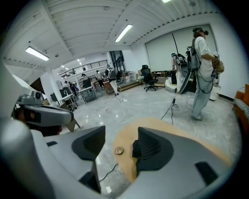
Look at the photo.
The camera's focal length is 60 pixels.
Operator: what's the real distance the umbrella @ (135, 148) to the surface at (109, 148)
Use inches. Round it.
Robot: 27 in
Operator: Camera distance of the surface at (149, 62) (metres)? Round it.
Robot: 3.01 m
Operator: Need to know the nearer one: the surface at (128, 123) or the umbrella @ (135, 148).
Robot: The umbrella @ (135, 148)
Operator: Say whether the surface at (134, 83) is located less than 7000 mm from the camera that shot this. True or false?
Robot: True
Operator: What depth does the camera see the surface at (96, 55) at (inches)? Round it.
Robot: 174 in
